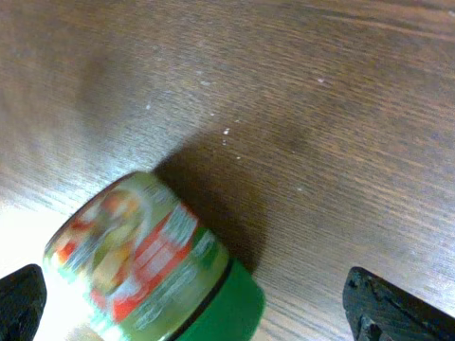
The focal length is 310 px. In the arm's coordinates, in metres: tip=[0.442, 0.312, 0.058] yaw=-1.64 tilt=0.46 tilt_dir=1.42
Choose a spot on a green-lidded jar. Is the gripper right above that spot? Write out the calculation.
Green-lidded jar: at (134, 252)
Where the gripper would land: (252, 198)
Error right in the picture: about -0.032 m
Error up in the picture: about -0.009 m
Picture right, in the arm's axes = (cos(yaw), sin(yaw)) = (cos(-1.64), sin(-1.64)) = (-0.069, -0.998)
Picture up, in the arm's axes = (-sin(yaw), cos(yaw)) = (0.998, -0.069)
Move = error right * picture right + error up * picture up = -0.032 * (-0.069, -0.998) + (-0.009) * (0.998, -0.069) = (-0.007, 0.033) m
Goal = tip + move = (0.442, 0.312) + (-0.007, 0.033) = (0.435, 0.345) m
Distance to move = sqrt((-0.007)^2 + 0.033^2) = 0.034 m
Lined up (within 0.02 m)? 0.034 >= 0.02, so no
